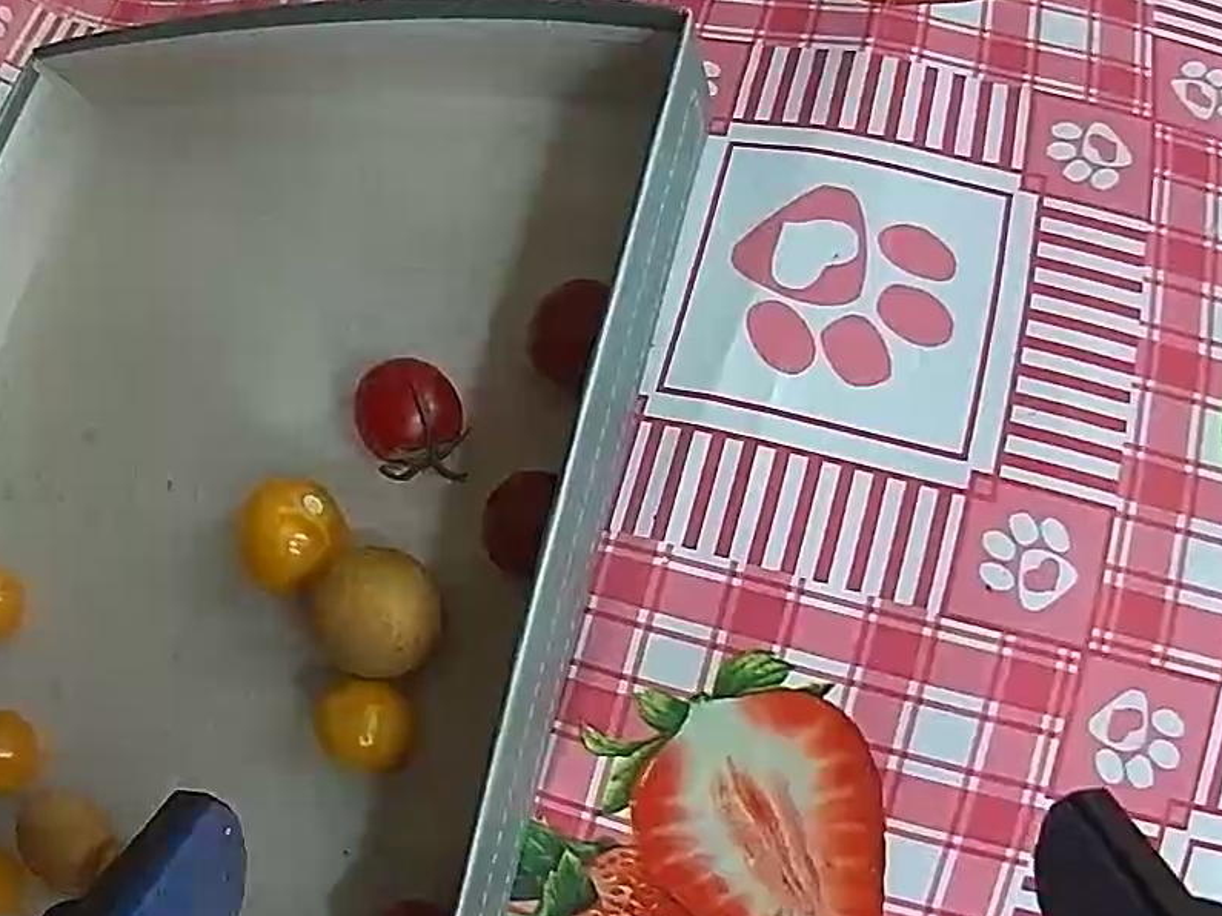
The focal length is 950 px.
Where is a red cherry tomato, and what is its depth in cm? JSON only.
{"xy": [408, 408], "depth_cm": 18.1}
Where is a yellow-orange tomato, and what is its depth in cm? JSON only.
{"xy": [288, 526], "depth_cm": 18.0}
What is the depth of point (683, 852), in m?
0.174
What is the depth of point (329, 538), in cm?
18.4
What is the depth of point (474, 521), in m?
0.192
